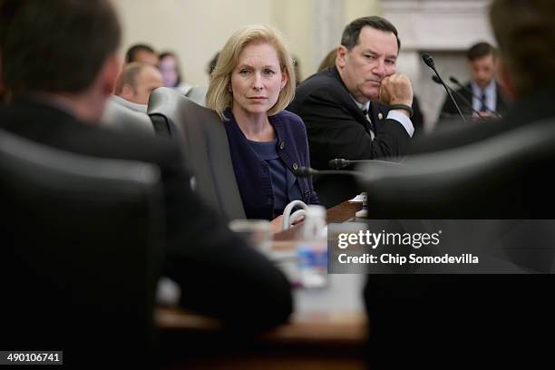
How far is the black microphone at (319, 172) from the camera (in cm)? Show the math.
Edge pixels: (293, 171), (357, 172)
Actual span across the line of sight ≈ 18.0 cm
Span in the image = √((357 − 293)² + (172 − 171)²) = 64 px
Focal length ≈ 1890 px
Distance from the camera = focal length × actual span ÷ span in the image = 1890 × 18.0 ÷ 64 = 531.6 cm
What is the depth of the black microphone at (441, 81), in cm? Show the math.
Edge pixels: (422, 53), (465, 121)
Actual span across the line of sight ≈ 32.5 cm
Span in the image = √((465 − 422)² + (121 − 53)²) = 80 px
Distance from the camera = focal length × actual span ÷ span in the image = 1890 × 32.5 ÷ 80 = 767.8 cm
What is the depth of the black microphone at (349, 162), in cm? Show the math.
Edge pixels: (328, 163), (396, 163)
Actual span across the line of sight ≈ 22.5 cm
Span in the image = 396 − 328 = 68 px
Distance from the camera = focal length × actual span ÷ span in the image = 1890 × 22.5 ÷ 68 = 625.4 cm
